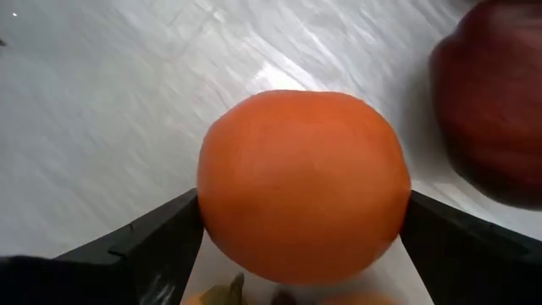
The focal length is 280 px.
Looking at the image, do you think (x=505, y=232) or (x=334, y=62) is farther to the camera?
(x=334, y=62)

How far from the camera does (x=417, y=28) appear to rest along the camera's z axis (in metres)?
0.131

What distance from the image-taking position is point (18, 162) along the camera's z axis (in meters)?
0.145

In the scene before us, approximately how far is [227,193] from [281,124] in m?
0.026

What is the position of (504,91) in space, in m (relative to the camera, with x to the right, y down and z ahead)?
(0.079, -0.021, 0.092)

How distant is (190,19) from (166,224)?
0.108 m

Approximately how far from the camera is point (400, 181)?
0.086 meters

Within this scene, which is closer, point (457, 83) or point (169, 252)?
point (169, 252)

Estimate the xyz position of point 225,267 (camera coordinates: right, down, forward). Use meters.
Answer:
(-0.025, 0.058, 0.142)

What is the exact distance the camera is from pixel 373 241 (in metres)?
0.085

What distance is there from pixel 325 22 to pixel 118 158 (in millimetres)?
126

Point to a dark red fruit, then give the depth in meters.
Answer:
(490, 101), 0.095 meters

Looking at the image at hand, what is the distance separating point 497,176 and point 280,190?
3.23 inches

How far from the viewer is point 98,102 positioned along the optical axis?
141 mm

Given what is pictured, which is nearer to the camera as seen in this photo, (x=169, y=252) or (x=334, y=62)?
(x=169, y=252)

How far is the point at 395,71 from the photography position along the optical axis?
0.437 feet

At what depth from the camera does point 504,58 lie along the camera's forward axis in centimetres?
9.2

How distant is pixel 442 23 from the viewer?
13.1cm

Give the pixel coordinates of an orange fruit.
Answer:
[302,183]
